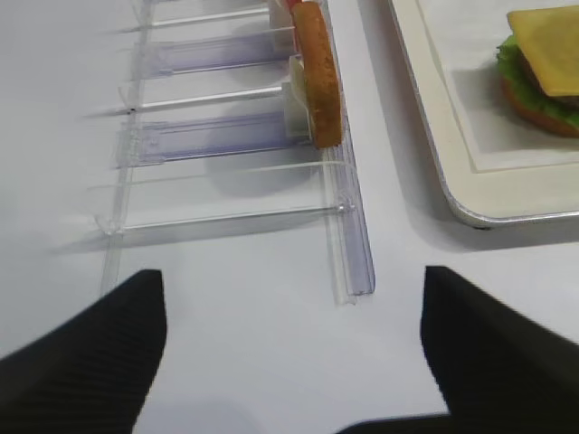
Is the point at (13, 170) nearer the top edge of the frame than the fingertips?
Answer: Yes
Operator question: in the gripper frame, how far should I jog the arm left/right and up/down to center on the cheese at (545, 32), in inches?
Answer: Right by 7.2 inches; up by 2.5 inches
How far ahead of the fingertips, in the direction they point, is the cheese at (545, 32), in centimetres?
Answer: 23.4 centimetres
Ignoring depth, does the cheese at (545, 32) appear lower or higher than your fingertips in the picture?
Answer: Higher
